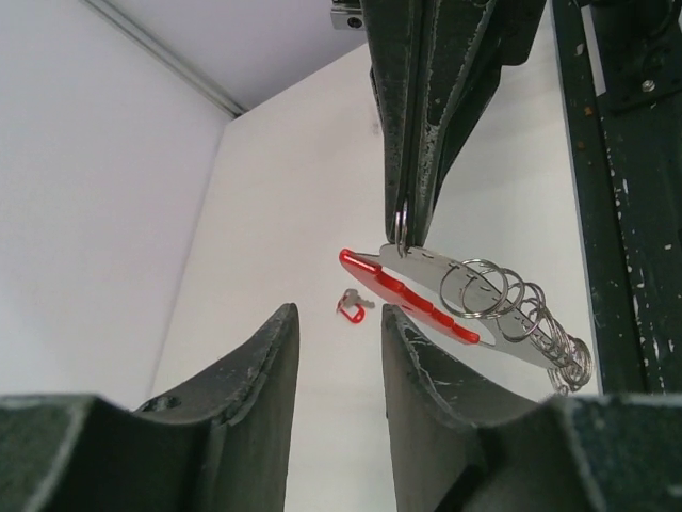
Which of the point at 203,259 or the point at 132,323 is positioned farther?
the point at 203,259

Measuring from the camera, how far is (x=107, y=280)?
0.780 m

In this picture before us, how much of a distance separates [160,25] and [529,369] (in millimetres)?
904

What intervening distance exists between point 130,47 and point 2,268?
0.496m

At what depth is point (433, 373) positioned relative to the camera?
0.088 metres

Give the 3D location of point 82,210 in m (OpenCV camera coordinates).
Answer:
(-0.435, -0.076, 0.771)

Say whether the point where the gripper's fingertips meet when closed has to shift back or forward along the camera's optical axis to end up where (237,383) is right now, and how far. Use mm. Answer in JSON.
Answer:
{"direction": "back", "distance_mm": 65}

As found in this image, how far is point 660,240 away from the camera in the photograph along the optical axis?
1.253ft

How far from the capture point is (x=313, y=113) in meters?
0.825

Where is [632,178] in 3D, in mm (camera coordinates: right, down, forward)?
(269, -71, 417)

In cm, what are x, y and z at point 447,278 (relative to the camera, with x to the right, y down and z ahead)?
(3.8, 0.8, 16.3)

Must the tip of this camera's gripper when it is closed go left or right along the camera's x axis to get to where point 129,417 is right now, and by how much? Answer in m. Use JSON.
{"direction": "left", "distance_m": 0.017}

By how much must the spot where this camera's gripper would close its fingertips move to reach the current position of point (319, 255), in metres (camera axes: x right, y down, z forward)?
(-0.031, -0.019, 0.511)

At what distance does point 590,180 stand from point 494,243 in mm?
110

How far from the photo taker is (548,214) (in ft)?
1.516

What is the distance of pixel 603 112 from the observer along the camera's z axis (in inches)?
18.19

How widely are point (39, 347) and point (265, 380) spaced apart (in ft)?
2.448

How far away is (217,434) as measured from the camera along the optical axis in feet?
0.162

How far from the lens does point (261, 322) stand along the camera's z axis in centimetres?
68.1

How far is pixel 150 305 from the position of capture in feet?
2.730

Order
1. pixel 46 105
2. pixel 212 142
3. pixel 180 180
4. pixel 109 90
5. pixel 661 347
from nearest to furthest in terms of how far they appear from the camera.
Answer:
1. pixel 661 347
2. pixel 46 105
3. pixel 109 90
4. pixel 180 180
5. pixel 212 142

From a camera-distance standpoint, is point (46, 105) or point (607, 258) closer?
point (607, 258)

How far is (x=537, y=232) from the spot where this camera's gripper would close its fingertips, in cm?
37.4

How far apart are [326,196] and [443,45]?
1.905 ft

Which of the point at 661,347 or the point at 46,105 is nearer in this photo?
the point at 661,347

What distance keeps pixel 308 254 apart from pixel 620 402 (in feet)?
2.128

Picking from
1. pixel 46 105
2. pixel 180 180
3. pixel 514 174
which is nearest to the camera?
pixel 514 174
